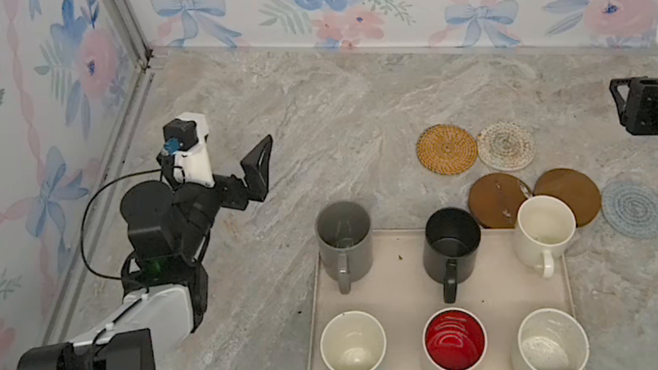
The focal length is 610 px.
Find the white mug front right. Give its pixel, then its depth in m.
(552, 345), 0.852 m
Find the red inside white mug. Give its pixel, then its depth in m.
(455, 339), 0.853 m
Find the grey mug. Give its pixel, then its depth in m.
(344, 227), 0.878 m
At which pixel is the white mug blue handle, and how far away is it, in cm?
(353, 345), 84.7 cm
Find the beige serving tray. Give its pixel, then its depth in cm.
(502, 290), 92.5 cm
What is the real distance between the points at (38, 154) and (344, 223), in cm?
47.8
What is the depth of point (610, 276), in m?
0.938
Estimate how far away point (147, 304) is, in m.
0.586
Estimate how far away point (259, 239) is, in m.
0.973
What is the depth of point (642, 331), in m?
0.882
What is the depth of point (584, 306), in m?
0.905
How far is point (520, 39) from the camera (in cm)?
125.2
